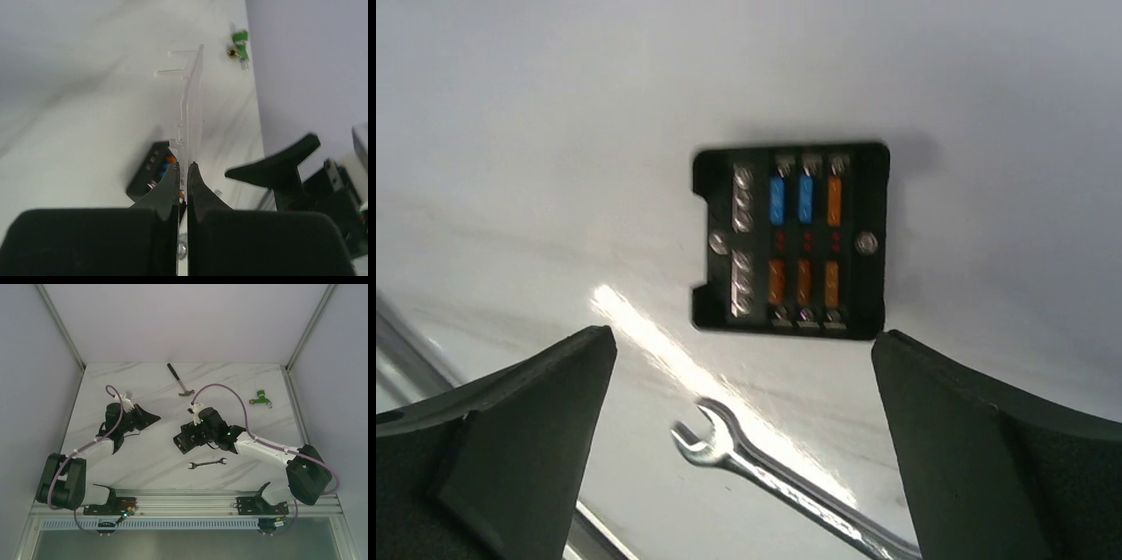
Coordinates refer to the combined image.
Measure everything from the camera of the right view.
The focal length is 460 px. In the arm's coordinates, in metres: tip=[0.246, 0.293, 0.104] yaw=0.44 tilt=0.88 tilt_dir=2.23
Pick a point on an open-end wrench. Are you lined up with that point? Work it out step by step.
Open-end wrench: at (779, 472)
Spot straight below the gripper: (775, 319)
Offset right in the picture ~ -0.005 m
Offset up in the picture ~ -0.085 m
Picture right, in the arm's axes = (cos(yaw), sin(yaw)) = (cos(0.44), sin(0.44)) = (0.905, 0.426)
Picture up, in the arm's axes = (-sin(yaw), cos(yaw)) = (-0.426, 0.905)
Move = offset right * picture right + offset up * picture up = -0.005 * (0.905, 0.426) + (-0.085) * (-0.426, 0.905) = (0.032, -0.079) m
Goal = tip + move = (0.246, 0.293) + (0.032, -0.079) = (0.278, 0.214) m
Distance to move = sqrt(0.032**2 + (-0.079)**2) = 0.085 m
Lined up (within 0.02 m)? 0.085 >= 0.02, so no
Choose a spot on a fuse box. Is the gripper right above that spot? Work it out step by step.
Fuse box: at (790, 239)
Spot straight below the gripper: (775, 319)
Offset right in the picture ~ 0.007 m
Offset up in the picture ~ 0.035 m
Picture right, in the arm's axes = (cos(yaw), sin(yaw)) = (cos(0.44), sin(0.44)) = (0.905, 0.426)
Picture up, in the arm's axes = (-sin(yaw), cos(yaw)) = (-0.426, 0.905)
Move = offset right * picture right + offset up * picture up = 0.007 * (0.905, 0.426) + 0.035 * (-0.426, 0.905) = (-0.009, 0.035) m
Goal = tip + move = (0.246, 0.293) + (-0.009, 0.035) = (0.237, 0.328) m
Distance to move = sqrt((-0.009)**2 + 0.035**2) = 0.036 m
Lined up (within 0.02 m)? 0.036 >= 0.02, so no
